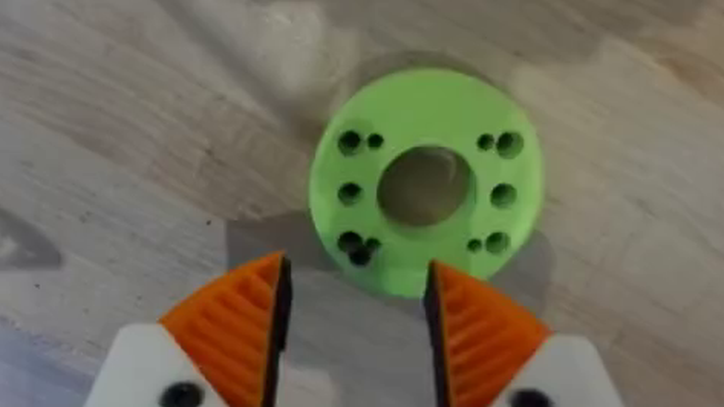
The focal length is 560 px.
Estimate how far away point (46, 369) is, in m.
0.258
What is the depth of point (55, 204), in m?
0.230
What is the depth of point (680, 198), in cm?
23.1
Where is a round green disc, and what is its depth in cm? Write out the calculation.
Position in the image: (423, 109)
Opposite edges: (311, 212), (539, 147)
Span in pixels = sqrt((539 - 311)^2 + (212 - 147)^2) = 237 px
Real span: about 8.7 cm
Distance from the camera = focal length * real span / span in pixels = 560 * 8.7 / 237 = 20.6 cm
